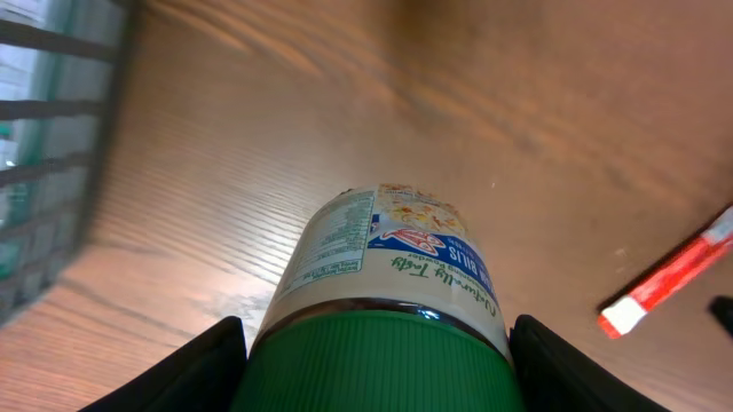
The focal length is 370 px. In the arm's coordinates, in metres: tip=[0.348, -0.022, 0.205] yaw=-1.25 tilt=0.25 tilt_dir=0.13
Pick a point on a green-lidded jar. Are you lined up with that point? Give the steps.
Green-lidded jar: at (380, 339)
Where the gripper would land: (355, 190)
Offset right in the image ≈ 0.002 m
Offset up in the image ≈ 0.015 m (measured in the arm's xy plane; from this camera angle, the point appears below the landing spot)
Image right, in the arm's axes = (cos(yaw), sin(yaw)) = (cos(-1.25), sin(-1.25)) = (0.315, -0.949)
Image up, in the arm's axes = (-sin(yaw), cos(yaw)) = (0.949, 0.315)
Move = offset right * image right + offset up * image up = 0.002 * (0.315, -0.949) + 0.015 * (0.949, 0.315) = (0.015, 0.003) m
Target = tip + move = (0.348, -0.022) + (0.015, 0.003) = (0.363, -0.019) m
Distance to move = sqrt(0.015^2 + 0.003^2) = 0.015 m
Lined up (within 0.02 m)? 0.015 < 0.02, so yes
